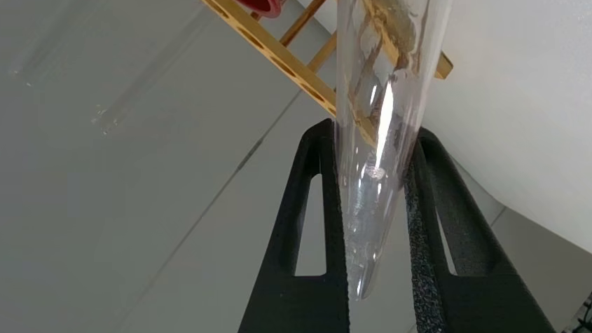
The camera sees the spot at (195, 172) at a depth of 55.0 centimeters.
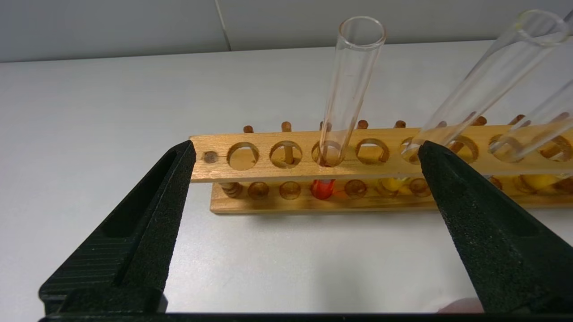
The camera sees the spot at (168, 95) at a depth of 35.6 centimeters.
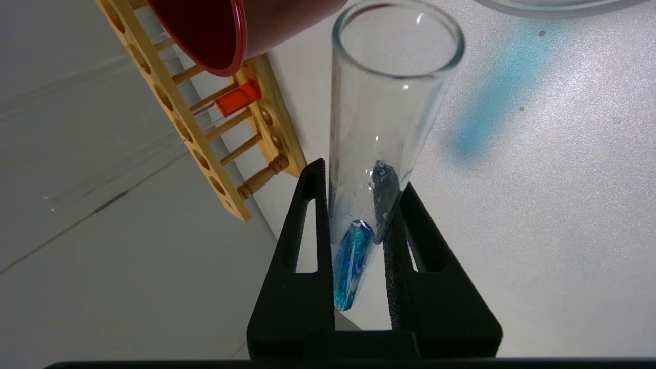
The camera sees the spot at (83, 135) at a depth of 40.1 centimeters.
